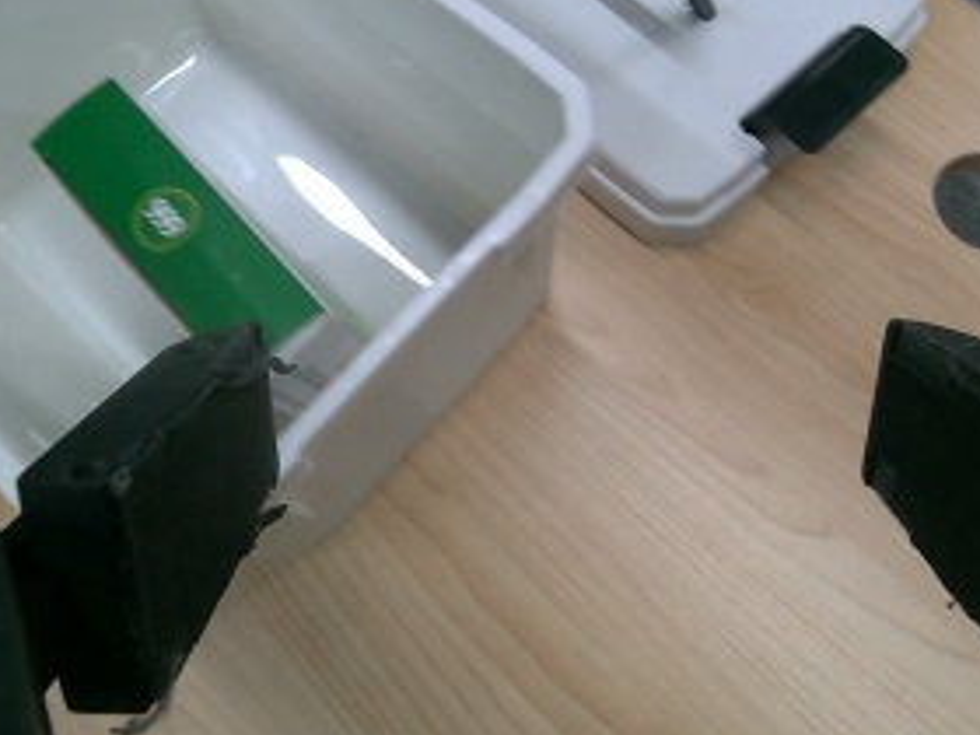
<question>Would you say the round white-on-green logo at 169,208 is wider than 3 centimeters?</question>
<answer>no</answer>
